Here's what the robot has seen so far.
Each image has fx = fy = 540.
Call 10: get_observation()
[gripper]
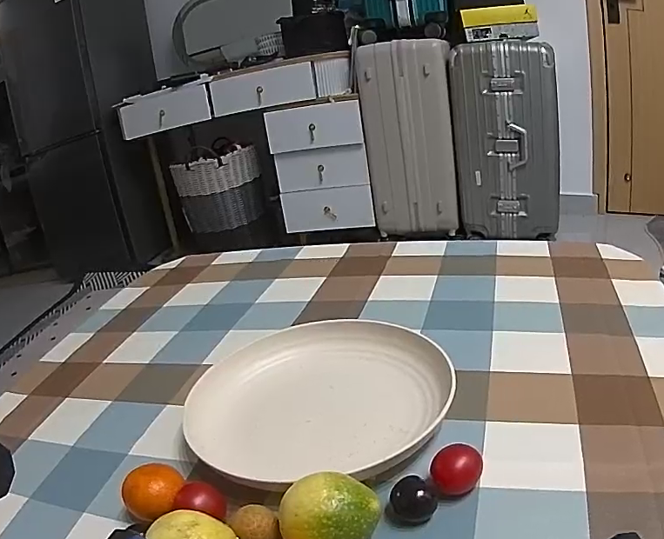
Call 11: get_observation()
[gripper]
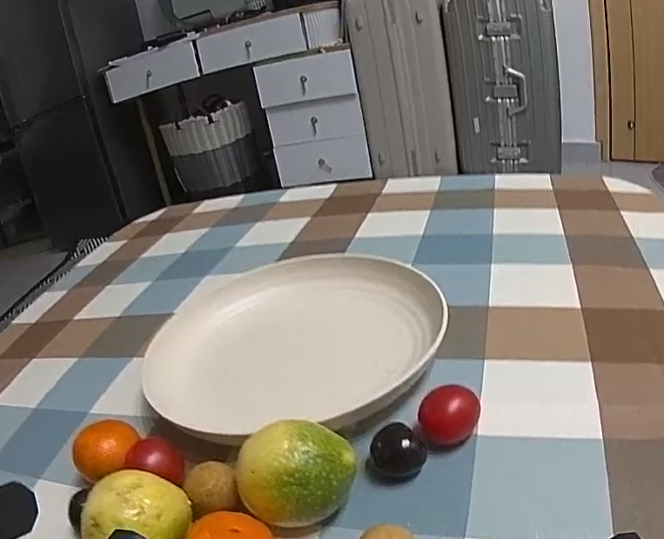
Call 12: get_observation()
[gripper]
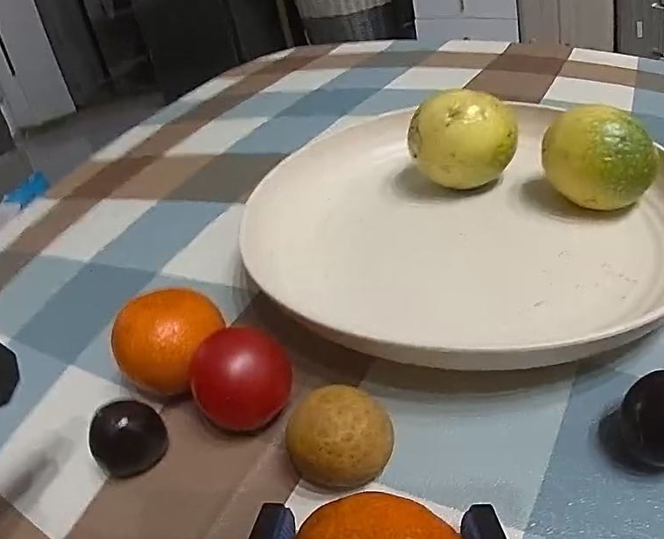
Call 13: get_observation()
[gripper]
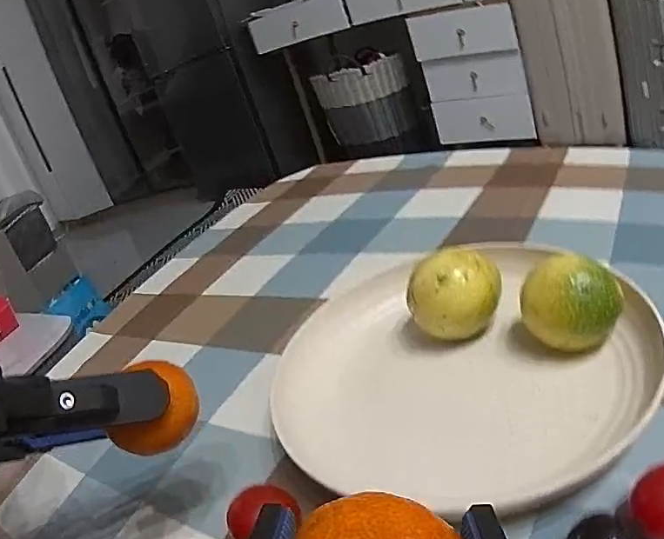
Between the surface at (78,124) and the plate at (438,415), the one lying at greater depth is the surface at (78,124).
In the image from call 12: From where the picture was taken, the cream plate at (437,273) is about 20.7 centimetres away.
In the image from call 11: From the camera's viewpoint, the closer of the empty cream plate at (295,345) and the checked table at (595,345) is the checked table.
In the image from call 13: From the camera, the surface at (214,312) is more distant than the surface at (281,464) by 17.3 centimetres.
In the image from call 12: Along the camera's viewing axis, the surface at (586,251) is 20.1 centimetres out.
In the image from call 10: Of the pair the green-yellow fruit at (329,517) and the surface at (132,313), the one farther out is the surface at (132,313).
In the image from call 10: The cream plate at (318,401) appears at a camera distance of 39.6 centimetres.
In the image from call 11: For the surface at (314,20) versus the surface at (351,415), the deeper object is the surface at (314,20).
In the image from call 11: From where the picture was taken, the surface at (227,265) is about 52.4 centimetres away.
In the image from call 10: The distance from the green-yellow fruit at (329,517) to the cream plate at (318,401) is 15.8 centimetres.
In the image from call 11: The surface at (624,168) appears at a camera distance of 197.9 centimetres.
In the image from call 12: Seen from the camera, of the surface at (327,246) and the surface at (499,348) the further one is the surface at (327,246).
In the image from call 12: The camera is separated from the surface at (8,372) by 13.1 centimetres.
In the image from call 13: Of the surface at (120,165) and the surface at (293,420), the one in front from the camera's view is the surface at (293,420).
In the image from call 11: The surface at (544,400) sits 26.9 centimetres from the camera.
